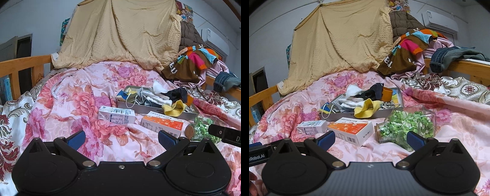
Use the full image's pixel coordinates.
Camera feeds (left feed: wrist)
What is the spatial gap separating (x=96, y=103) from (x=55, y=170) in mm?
411

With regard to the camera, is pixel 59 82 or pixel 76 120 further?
pixel 59 82

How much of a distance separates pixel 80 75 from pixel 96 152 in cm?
40.7

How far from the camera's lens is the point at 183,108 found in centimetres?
37.3

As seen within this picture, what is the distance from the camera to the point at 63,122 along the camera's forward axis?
8.06 inches

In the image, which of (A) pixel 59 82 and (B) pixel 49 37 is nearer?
(A) pixel 59 82

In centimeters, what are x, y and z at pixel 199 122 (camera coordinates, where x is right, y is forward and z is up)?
(26.7, 31.7, -6.2)

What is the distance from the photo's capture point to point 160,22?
38.98 inches

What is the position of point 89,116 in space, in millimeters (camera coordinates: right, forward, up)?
(-95, 316, -36)

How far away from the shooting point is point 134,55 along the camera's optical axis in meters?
0.909

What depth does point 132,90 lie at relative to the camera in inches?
25.90

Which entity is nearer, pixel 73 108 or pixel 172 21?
pixel 73 108

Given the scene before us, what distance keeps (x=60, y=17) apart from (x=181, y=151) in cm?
165.0

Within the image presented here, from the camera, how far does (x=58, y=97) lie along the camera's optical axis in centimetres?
30.1

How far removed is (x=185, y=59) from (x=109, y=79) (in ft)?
1.992

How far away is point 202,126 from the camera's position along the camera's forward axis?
0.299m

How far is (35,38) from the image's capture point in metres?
0.980
